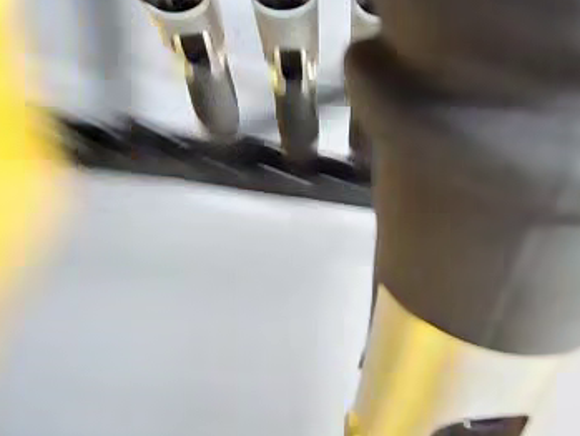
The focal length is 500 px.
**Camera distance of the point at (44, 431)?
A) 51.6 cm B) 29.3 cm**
A)

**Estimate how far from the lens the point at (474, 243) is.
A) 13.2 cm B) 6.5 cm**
B)

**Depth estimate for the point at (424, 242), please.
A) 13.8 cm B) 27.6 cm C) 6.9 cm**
C)

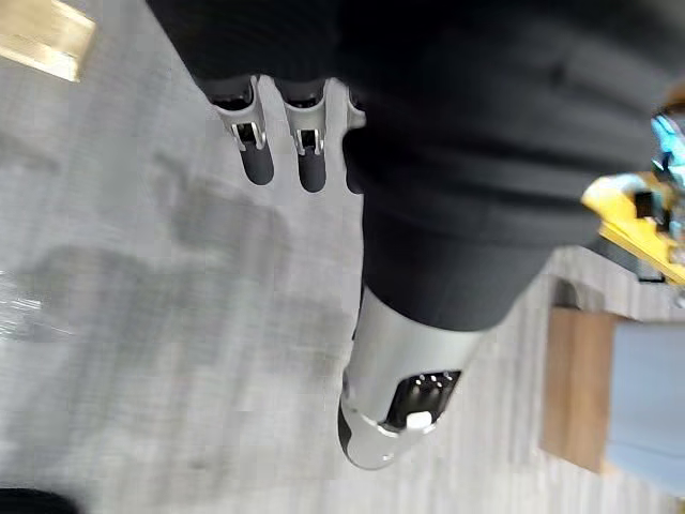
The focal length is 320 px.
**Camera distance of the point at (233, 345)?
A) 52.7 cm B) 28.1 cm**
A)

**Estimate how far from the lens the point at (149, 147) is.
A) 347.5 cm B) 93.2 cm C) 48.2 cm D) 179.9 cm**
C)

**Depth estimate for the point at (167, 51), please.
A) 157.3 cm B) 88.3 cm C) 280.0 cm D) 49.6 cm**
D)

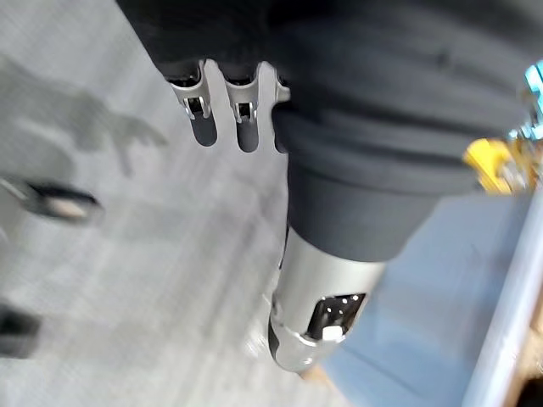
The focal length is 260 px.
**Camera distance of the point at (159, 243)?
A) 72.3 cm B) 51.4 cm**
B)

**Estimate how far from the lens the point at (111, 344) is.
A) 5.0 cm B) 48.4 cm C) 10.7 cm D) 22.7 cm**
B)

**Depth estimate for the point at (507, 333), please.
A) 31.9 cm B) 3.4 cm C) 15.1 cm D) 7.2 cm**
A)

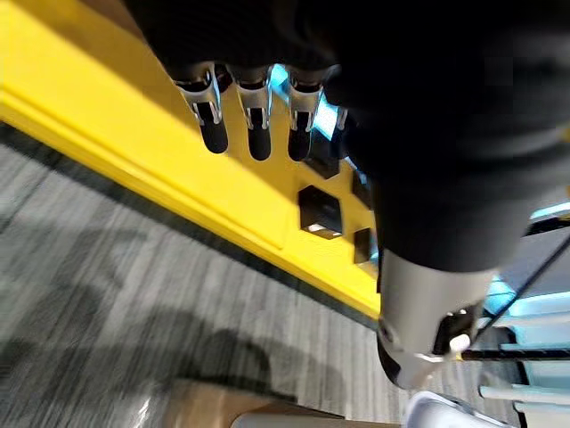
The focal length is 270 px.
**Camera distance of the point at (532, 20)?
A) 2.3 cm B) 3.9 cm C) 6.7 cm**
B)

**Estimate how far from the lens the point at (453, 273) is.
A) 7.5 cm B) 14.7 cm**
A)

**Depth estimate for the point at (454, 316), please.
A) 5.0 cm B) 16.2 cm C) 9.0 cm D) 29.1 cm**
C)

